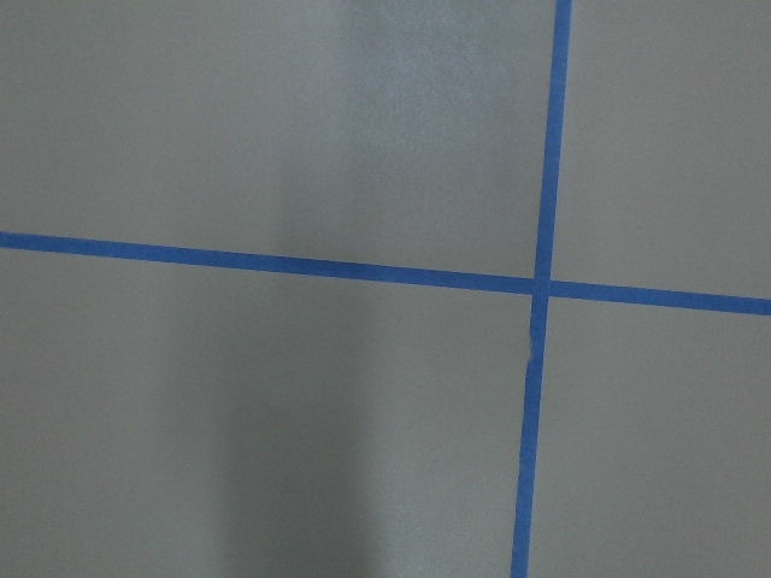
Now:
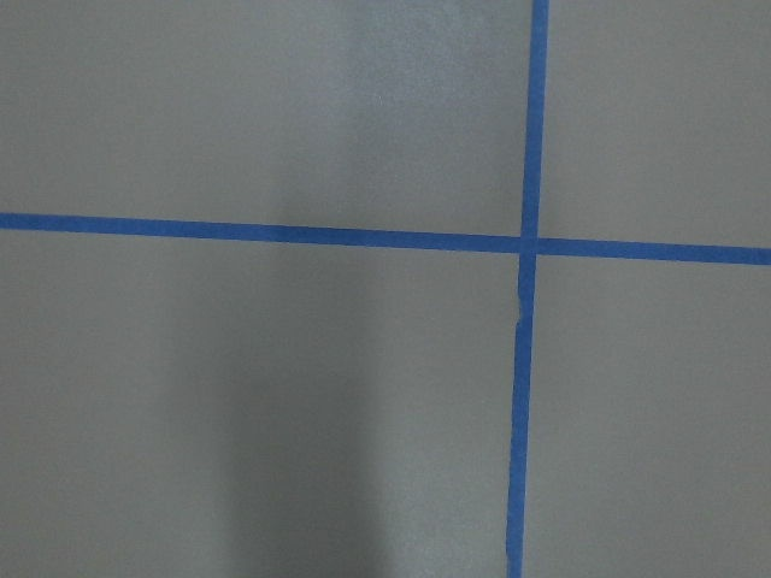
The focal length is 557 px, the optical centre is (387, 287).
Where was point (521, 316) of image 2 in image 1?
[531, 355]
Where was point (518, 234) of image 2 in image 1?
[531, 276]
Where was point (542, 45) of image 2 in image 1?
[560, 96]
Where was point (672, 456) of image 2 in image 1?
[674, 498]
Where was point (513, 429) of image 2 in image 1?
[521, 465]
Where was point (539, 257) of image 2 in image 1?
[551, 298]
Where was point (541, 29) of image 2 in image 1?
[560, 81]
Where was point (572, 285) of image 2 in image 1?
[582, 328]
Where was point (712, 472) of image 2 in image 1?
[712, 515]
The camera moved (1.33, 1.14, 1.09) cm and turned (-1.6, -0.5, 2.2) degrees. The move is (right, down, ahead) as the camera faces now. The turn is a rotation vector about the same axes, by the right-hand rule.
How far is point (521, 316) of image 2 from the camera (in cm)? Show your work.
In image 1: (531, 355)
Lens distortion: small
Corrected for the turn = (531, 355) rotated by (1.6, 0.5, -2.2) degrees = (538, 334)
Disparity in y = 334 - 316 = 18 px
Pixels from centre = 334 - 287 = 47 px
Depth = (focal length * move down - pixels from centre * move ahead) / disparity = (557 * 1.14 - 47 * 1.09) / 18 = (634.98 - 51.23) / 18 = 583.75 / 18 = 32.4 cm
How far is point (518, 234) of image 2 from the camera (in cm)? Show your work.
In image 1: (531, 276)
Lens distortion: small
Corrected for the turn = (531, 276) rotated by (1.6, 0.5, -2.2) degrees = (536, 255)
Disparity in y = 255 - 234 = 21 px
Pixels from centre = 255 - 287 = -32 px
Depth = (focal length * move down - pixels from centre * move ahead) / disparity = (557 * 1.14 - (-32) * 1.09) / 21 = (634.98 - (-34.88)) / 21 = 669.86 / 21 = 31.9 cm
